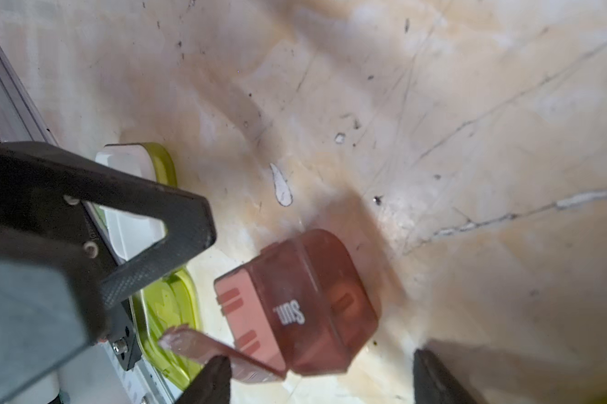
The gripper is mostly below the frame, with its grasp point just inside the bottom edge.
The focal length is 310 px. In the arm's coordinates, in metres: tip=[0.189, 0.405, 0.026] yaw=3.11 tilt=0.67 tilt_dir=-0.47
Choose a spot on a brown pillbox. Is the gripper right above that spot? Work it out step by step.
Brown pillbox: pixel (304, 307)
Going straight down, the gripper lands at: (320, 381)
Error right in the image ≈ -0.004 m
Error up in the image ≈ 0.023 m
Image right, in the arm's axes = (cos(yaw), sin(yaw)) = (cos(3.11), sin(3.11)) = (-1.000, 0.032)
Image up, in the arm's axes = (-sin(yaw), cos(yaw)) = (-0.032, -1.000)
Move = error right * image right + error up * image up = -0.004 * (-1.000, 0.032) + 0.023 * (-0.032, -1.000) = (0.003, -0.023) m
Goal = tip + move = (0.189, 0.405) + (0.003, -0.023) = (0.192, 0.382) m
Distance to move = sqrt(0.003^2 + (-0.023)^2) = 0.023 m
Lined up (within 0.02 m)? 0.023 >= 0.02, so no
